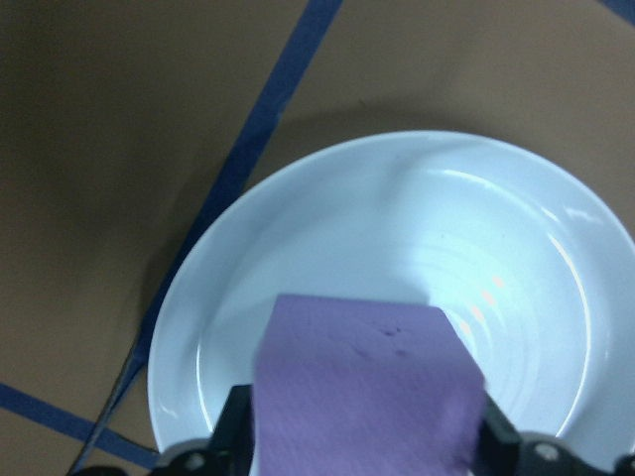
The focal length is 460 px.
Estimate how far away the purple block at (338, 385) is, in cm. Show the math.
Real size ≈ 6.6 cm
Edges: (253, 385), (482, 385)
Size in pixels = 482 - 253 = 229 px
Depth = focal length · real size / size in pixels = 460 · 6.6 / 229 = 13.3 cm
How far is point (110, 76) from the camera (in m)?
0.163
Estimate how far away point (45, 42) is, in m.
0.159
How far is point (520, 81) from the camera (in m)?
0.169
